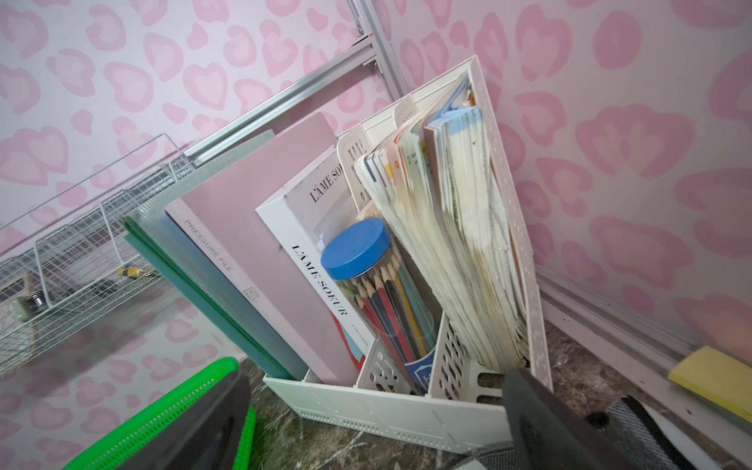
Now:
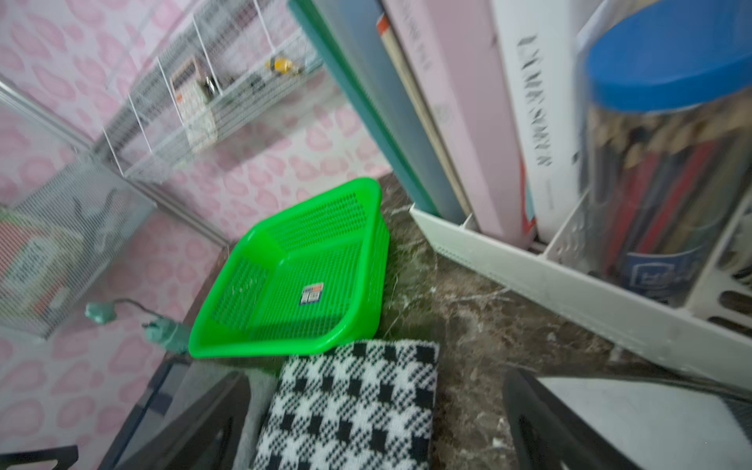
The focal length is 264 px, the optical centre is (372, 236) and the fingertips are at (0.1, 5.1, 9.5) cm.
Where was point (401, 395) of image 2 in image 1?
out of view
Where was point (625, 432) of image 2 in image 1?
out of view
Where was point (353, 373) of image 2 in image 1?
out of view
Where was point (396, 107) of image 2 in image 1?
[231, 294]
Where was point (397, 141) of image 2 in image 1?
[236, 320]
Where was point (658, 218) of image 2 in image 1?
[399, 335]
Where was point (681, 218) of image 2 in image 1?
[409, 332]
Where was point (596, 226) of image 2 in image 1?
[388, 352]
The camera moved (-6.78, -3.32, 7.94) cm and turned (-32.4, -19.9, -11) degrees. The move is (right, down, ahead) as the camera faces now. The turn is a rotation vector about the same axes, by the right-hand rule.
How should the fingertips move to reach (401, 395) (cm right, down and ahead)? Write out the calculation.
Same point in image 1: out of view, so can't triangulate
Depth by eye ~ 26.1 cm
Right of the camera ~ 2.8 cm
Down from the camera ~ 14.7 cm
From the fingertips = (right, down, depth) - fingertips = (2.8, 14.7, 26.1) - (0.1, 5.1, 9.5) = (2.7, 9.6, 16.6) cm
Between the fingers? no
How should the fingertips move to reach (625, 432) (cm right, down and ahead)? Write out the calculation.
Same point in image 1: out of view, so can't triangulate
Depth by eye ~ 18.7 cm
Right of the camera ~ 18.0 cm
Down from the camera ~ 13.0 cm
From the fingertips = (right, down, depth) - fingertips = (18.0, 13.0, 18.7) - (0.1, 5.1, 9.5) = (17.9, 7.9, 9.2) cm
Between the fingers? no
